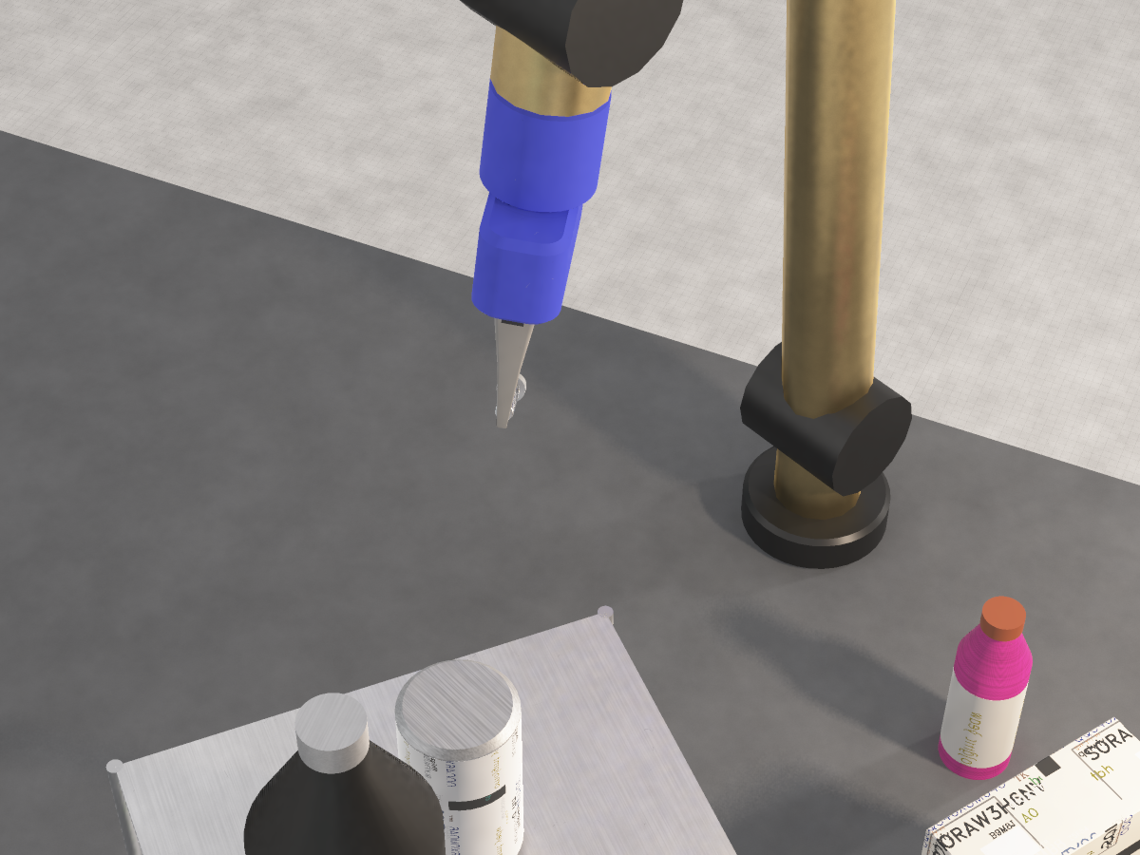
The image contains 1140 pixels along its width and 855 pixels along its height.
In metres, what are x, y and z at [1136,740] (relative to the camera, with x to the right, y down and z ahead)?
(0.363, 0.200, 1.449)

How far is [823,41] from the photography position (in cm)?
143.9

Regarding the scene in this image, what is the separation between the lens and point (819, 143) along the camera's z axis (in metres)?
1.505

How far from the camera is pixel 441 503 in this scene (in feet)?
6.075

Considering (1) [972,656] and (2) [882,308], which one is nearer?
(1) [972,656]

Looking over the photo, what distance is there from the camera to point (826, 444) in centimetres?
170.4

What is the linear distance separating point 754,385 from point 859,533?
150 mm

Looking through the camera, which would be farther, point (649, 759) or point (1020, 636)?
point (1020, 636)

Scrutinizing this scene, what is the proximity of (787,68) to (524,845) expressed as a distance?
55.0 centimetres

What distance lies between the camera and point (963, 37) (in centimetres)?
369.2

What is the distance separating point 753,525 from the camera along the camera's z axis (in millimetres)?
1806

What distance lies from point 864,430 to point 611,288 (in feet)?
5.185

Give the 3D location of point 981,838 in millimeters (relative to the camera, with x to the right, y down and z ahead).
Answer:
(254, 253, 1397)

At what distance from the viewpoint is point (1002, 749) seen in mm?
1639

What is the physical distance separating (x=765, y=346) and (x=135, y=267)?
1.311 metres

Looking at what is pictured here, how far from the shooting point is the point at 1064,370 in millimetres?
3148

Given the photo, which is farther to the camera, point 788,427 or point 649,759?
point 788,427
